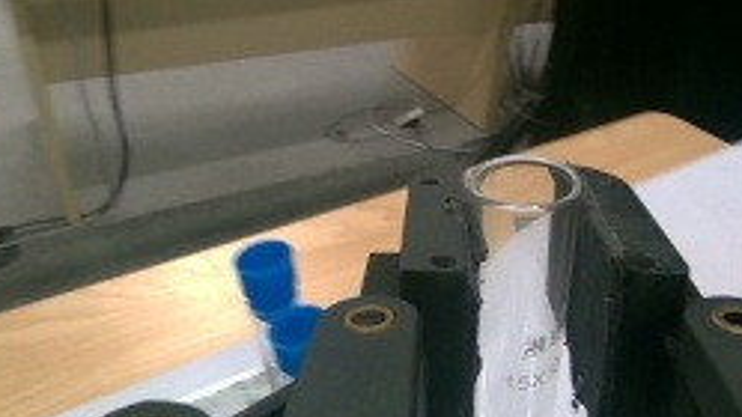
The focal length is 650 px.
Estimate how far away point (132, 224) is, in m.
1.472
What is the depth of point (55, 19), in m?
1.237
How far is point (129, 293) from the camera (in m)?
0.366
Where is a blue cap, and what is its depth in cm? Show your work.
Position in the image: (263, 260)
Endpoints: (243, 288), (293, 268)
Span in the image = √((293 - 243)² + (288 - 268)²) = 54 px
Actual span ≈ 1.4 cm
Distance = focal length · actual span / span in the image = 650 · 1.4 / 54 = 16.9 cm
